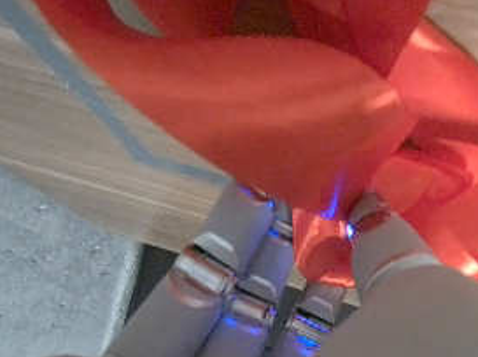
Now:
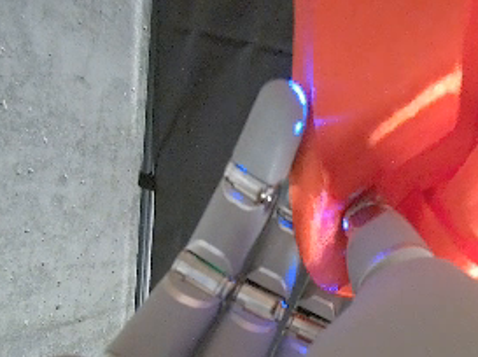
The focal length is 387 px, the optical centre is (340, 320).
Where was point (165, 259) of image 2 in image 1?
out of view
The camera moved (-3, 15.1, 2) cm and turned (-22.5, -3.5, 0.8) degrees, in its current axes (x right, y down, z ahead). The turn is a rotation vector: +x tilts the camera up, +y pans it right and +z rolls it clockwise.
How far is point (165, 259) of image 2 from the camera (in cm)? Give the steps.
Match in image 1: out of view, so can't triangulate
Depth ≈ 69.0 cm
